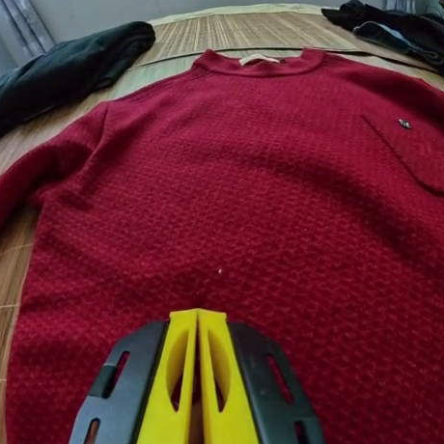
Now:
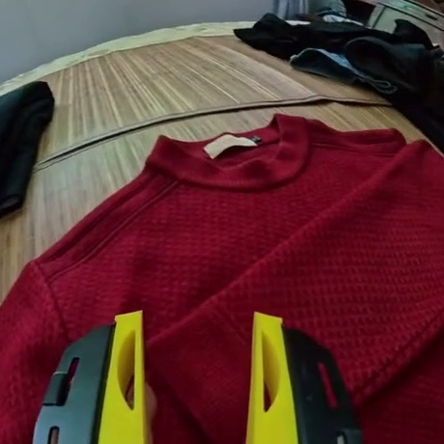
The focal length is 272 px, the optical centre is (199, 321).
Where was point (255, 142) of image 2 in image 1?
[279, 60]
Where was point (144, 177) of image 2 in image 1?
[190, 69]
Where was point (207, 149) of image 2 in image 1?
[240, 59]
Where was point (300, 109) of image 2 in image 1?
[337, 54]
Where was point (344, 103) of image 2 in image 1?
[384, 59]
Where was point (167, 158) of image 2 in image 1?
[207, 60]
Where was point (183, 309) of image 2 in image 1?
[179, 115]
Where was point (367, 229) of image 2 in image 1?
[334, 96]
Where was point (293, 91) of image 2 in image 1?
[341, 46]
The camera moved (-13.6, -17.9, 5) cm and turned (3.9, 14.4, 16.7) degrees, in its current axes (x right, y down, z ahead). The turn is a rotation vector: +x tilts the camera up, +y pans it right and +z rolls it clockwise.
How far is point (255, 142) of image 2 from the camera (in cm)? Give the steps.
In image 1: (279, 60)
Lens distortion: too large to triangulate
Depth by eye ≈ 27.6 cm
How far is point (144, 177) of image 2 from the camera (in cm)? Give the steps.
In image 1: (190, 69)
Lens distortion: too large to triangulate
Depth by eye ≈ 25.3 cm
